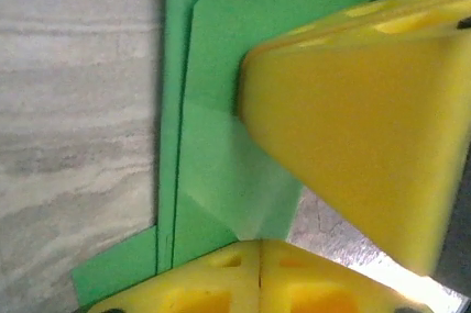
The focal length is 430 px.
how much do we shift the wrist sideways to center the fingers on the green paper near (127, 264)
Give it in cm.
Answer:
2.1 left
